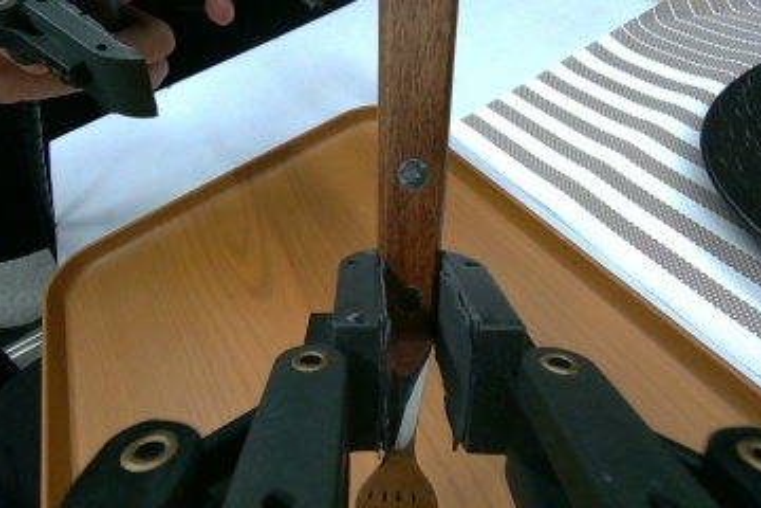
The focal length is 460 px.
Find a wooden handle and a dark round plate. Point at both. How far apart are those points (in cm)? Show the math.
Wooden handle: at (417, 22), depth: about 7.8 cm
Dark round plate: at (757, 123), depth: about 24.2 cm
Gap across the image: about 20.2 cm
Depth gap = 24.2 - 7.8 = 16.4 cm
Straight-line distance = sqrt(gap across the image^2 + depth gap^2) = sqrt(20.2^2 + 16.4^2) = 26.0 cm
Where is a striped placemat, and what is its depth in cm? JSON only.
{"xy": [586, 140], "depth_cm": 28.5}
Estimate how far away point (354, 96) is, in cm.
38.3
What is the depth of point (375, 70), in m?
0.40
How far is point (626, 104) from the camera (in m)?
0.30
